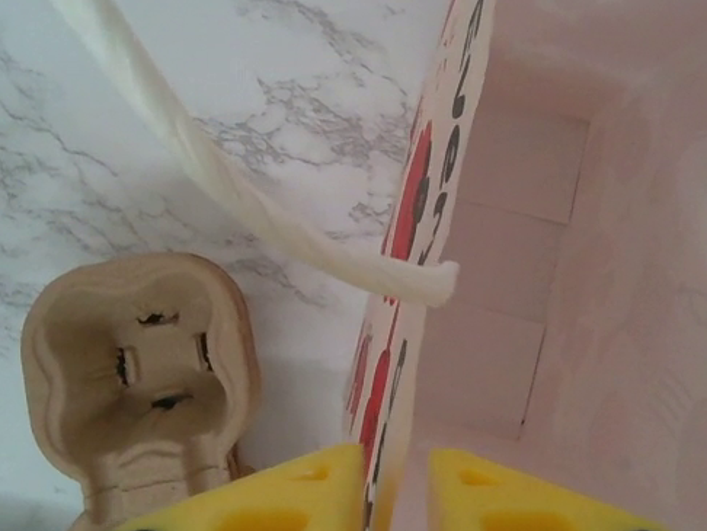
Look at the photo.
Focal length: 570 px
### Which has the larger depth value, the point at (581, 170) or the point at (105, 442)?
point at (581, 170)

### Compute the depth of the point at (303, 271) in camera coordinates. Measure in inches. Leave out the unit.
14.0

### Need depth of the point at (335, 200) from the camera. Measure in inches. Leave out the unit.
14.1

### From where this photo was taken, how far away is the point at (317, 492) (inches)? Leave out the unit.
2.9

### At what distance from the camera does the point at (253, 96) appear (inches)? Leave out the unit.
14.3

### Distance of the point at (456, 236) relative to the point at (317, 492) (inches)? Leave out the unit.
11.6

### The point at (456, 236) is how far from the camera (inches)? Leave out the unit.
14.0

